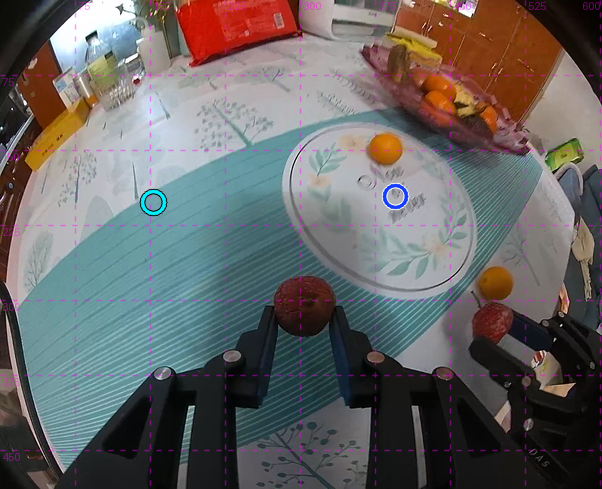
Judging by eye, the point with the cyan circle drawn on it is 184 mm from the camera.
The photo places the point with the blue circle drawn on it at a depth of 198 mm.
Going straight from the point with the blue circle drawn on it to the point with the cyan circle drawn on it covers 228 mm.
